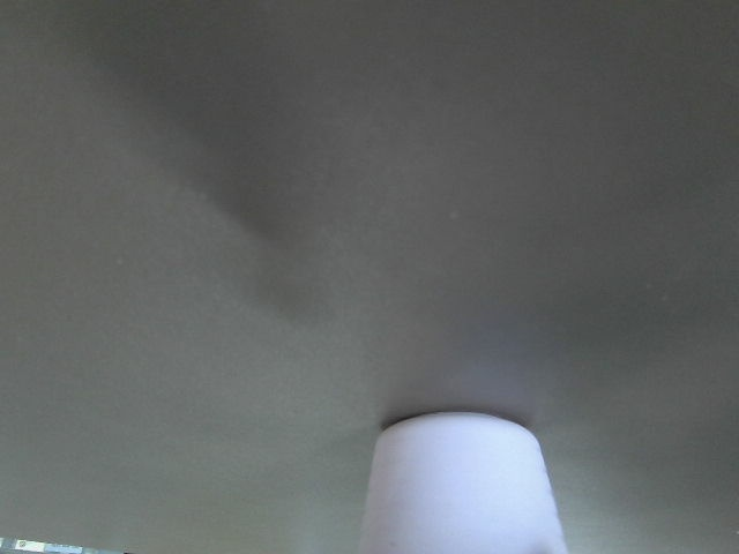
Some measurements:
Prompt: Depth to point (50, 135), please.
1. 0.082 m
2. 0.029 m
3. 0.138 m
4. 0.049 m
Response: 1

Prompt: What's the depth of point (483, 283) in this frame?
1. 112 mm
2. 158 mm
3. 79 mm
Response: 1

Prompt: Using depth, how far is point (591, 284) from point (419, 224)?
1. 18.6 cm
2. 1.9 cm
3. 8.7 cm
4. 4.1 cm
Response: 4

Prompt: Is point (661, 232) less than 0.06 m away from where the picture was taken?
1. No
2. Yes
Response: 1

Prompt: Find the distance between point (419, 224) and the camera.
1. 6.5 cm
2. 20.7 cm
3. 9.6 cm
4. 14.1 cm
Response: 3

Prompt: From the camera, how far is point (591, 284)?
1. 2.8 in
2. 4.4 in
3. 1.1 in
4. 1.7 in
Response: 2

